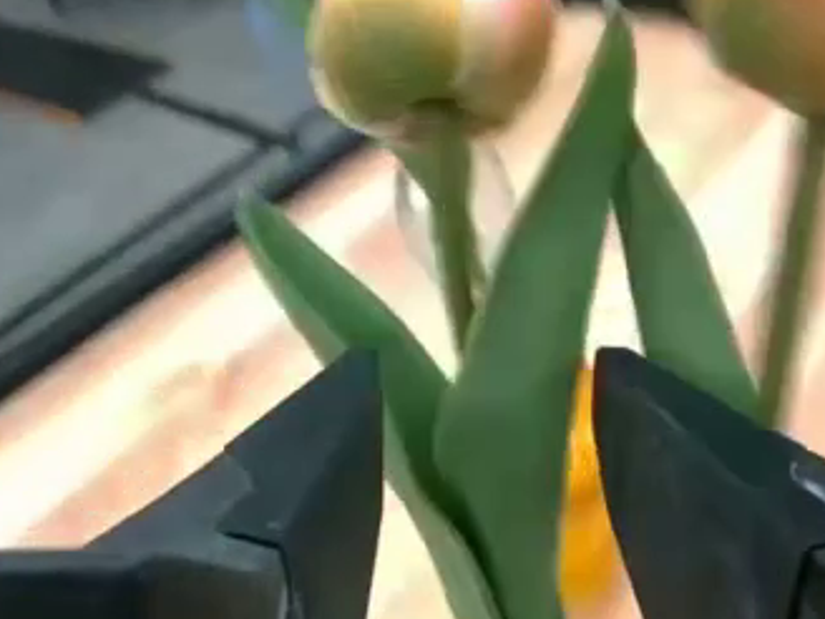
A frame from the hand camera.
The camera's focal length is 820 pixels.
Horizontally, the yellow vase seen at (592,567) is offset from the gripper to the right.
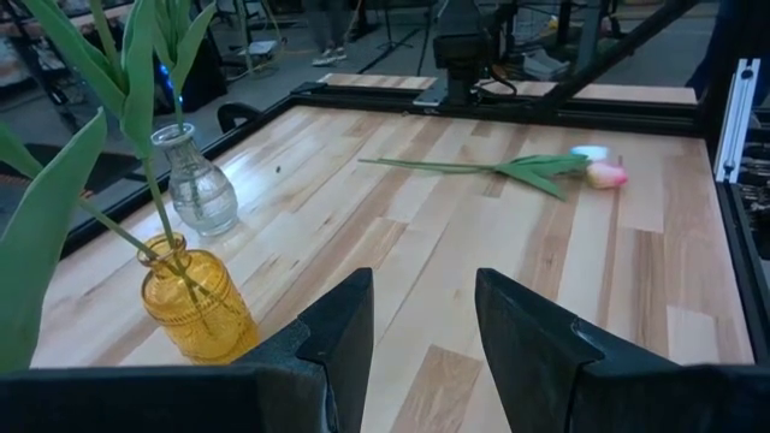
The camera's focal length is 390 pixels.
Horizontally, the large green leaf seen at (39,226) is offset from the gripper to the left.
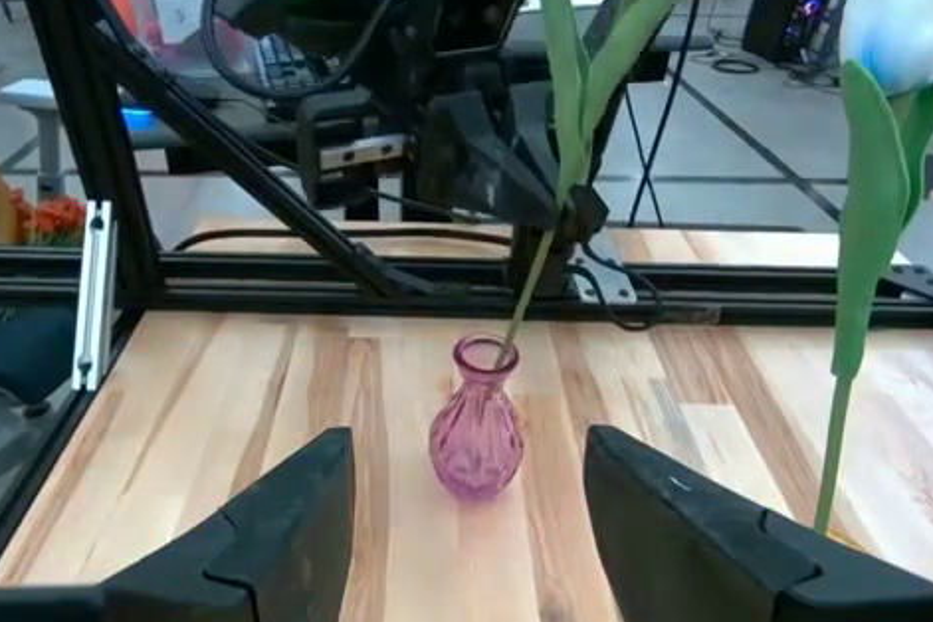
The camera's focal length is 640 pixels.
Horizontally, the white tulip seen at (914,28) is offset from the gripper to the right.
